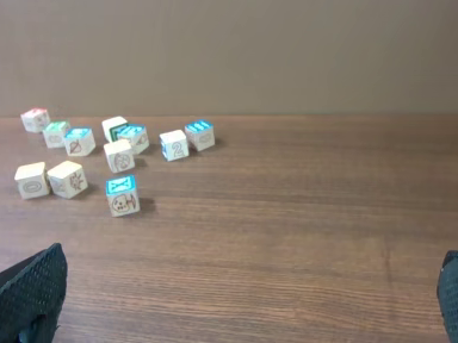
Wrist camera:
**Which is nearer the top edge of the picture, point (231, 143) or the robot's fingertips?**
point (231, 143)

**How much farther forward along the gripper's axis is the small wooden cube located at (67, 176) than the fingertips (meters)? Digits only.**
0.309

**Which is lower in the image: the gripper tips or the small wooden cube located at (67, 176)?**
the gripper tips

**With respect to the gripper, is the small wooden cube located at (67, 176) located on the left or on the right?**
left

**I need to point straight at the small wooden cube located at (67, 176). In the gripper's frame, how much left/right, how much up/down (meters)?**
left 0.217; down 0.167

